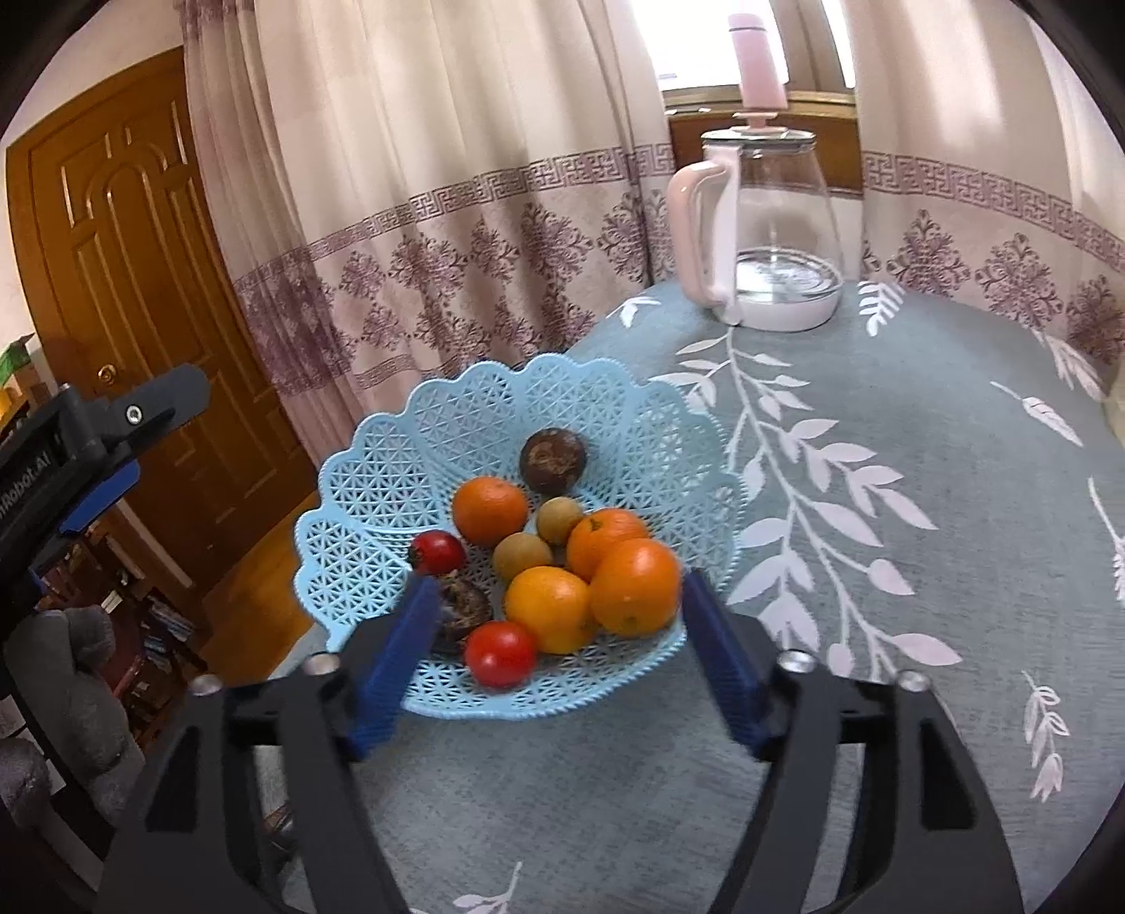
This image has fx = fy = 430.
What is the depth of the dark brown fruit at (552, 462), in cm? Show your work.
True size ≈ 3.9 cm
Edges: (519, 462), (586, 462)
Apparent size = 586 - 519 = 67 px
Depth = focal length × true size / apparent size = 430 × 3.9 / 67 = 25.0 cm
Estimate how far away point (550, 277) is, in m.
0.698
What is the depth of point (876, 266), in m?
0.387
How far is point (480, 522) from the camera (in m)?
0.214
